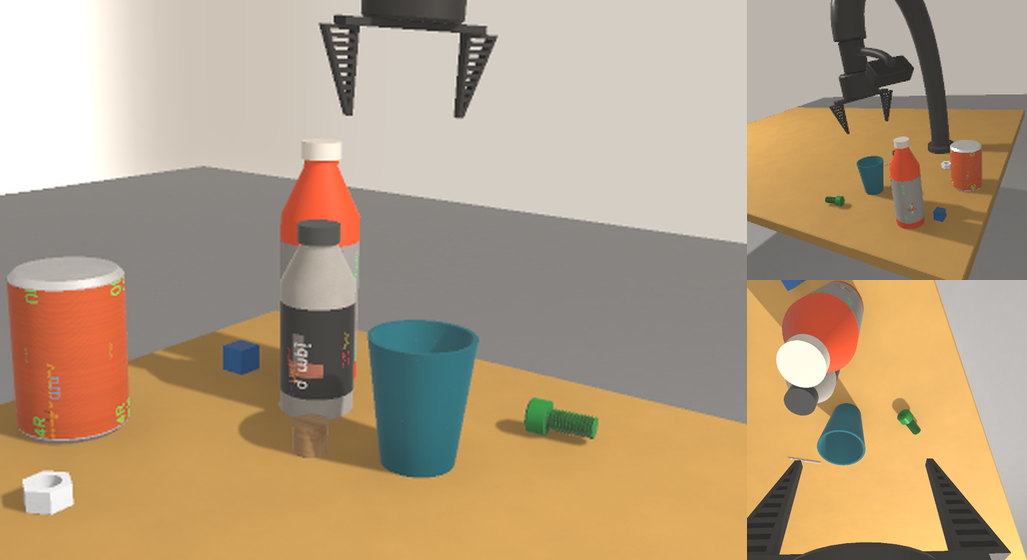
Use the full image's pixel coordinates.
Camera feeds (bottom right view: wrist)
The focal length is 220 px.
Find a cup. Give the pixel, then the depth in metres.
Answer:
[840,441], 0.358 metres

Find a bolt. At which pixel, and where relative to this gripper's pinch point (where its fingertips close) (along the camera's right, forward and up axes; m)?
[908,421], offset (0.050, 0.214, 0.027)

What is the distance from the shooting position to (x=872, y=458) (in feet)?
1.457

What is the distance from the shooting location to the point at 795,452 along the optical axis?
1.399 ft

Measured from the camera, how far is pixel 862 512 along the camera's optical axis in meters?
0.562

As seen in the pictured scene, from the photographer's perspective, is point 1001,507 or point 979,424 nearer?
point 979,424

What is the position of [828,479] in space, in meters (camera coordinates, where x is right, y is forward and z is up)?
(-0.131, 0.478, -0.131)

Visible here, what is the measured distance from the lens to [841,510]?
0.553 metres

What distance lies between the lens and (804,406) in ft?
0.673

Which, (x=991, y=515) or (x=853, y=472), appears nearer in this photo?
(x=853, y=472)

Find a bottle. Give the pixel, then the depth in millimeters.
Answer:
[824, 323], 147 millimeters

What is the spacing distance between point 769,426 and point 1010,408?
1.306 meters

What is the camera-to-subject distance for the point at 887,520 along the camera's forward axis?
58.7 centimetres

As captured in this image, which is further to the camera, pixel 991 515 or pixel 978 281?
pixel 978 281

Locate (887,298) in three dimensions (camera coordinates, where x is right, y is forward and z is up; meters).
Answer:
(0.000, 0.276, 0.152)

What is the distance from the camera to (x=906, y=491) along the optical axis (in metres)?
0.515

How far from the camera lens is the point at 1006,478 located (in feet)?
5.535

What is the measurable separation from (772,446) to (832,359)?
0.335 m

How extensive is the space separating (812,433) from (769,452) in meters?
0.108

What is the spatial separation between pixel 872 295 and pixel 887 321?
0.120ft
